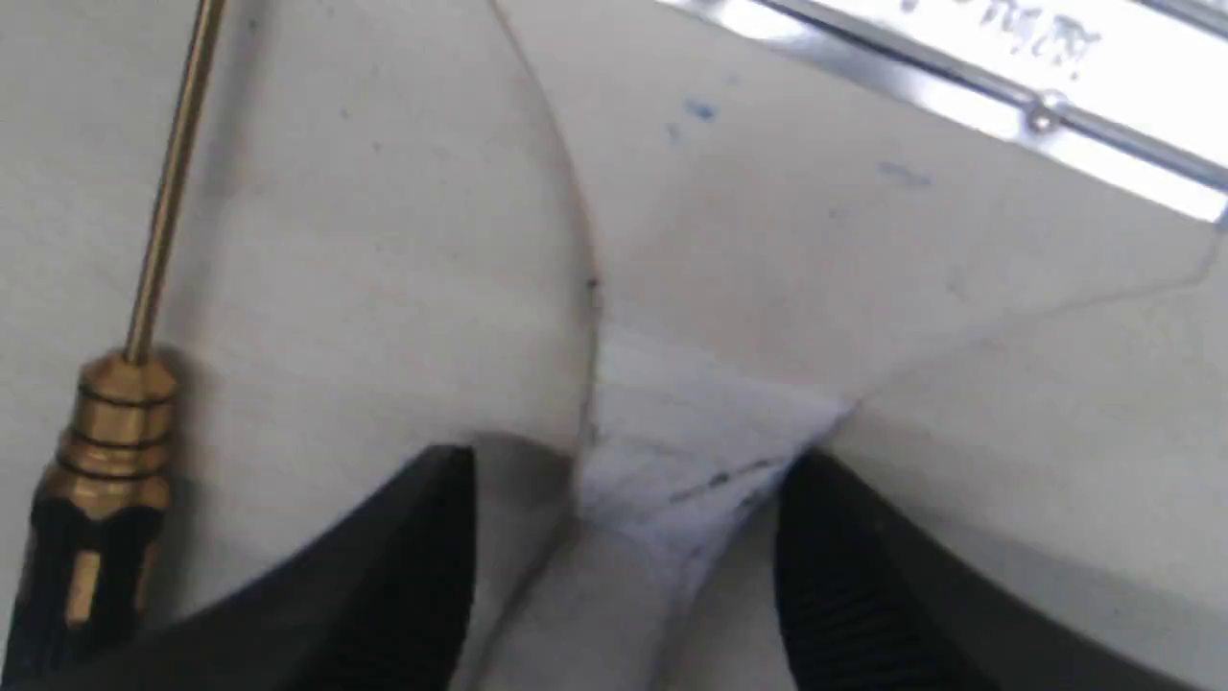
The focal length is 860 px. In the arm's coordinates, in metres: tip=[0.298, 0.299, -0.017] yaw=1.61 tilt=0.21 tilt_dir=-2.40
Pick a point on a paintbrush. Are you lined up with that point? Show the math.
Paintbrush: at (767, 250)
Going straight down, the gripper lands at: (630, 513)
Gap right in the picture ~ 0.017 m
Gap up in the picture ~ 0.038 m
Picture right, in the arm's axes = (cos(yaw), sin(yaw)) = (cos(1.61), sin(1.61)) = (-0.039, 0.999)
Picture up, in the arm's axes = (-sin(yaw), cos(yaw)) = (-0.999, -0.039)
Move = gap right * picture right + gap up * picture up = 0.017 * (-0.039, 0.999) + 0.038 * (-0.999, -0.039) = (-0.039, 0.016) m
Target = tip + move = (0.298, 0.299) + (-0.039, 0.016) = (0.259, 0.315) m
Length of the move = sqrt((-0.039)**2 + 0.016**2) = 0.042 m
Lined up (within 0.02 m)? 0.042 >= 0.02, so no
